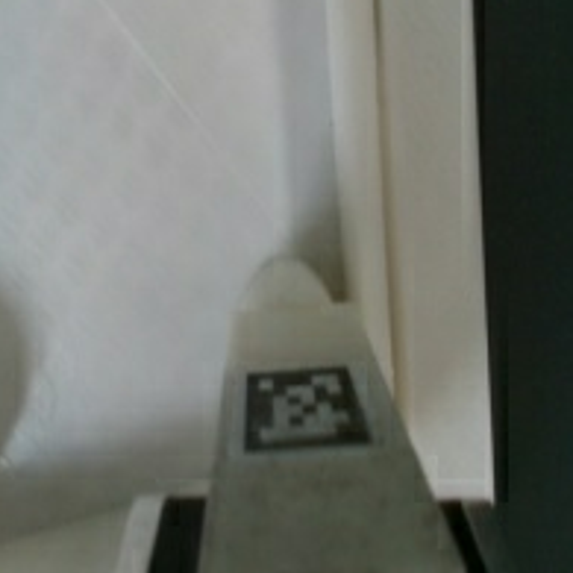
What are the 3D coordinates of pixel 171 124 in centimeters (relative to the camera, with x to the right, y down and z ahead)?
(-3.2, -2.5, 12.8)

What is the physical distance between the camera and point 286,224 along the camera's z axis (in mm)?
132

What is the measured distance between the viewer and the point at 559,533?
0.15 meters

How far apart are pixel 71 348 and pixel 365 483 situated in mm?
99

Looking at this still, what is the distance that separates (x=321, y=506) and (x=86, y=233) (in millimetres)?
93

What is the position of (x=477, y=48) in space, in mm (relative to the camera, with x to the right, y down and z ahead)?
(53, -37, 131)

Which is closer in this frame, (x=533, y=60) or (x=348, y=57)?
(x=348, y=57)

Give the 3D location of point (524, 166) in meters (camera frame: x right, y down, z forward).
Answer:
(0.069, -0.020, 0.137)

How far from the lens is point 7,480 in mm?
137

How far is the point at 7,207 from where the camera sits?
12.8 centimetres

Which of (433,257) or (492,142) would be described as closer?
(433,257)

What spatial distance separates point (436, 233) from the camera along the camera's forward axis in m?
0.11

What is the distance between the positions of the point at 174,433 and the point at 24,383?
0.04 metres

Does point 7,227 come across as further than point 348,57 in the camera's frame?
Yes

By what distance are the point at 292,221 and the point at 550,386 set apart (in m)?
0.09

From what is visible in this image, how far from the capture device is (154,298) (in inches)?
5.23

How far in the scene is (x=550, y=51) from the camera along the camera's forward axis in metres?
0.13

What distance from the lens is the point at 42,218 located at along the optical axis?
12.9 cm

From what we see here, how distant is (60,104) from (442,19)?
0.322 ft

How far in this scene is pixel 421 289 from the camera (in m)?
0.11

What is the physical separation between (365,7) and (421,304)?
0.04m
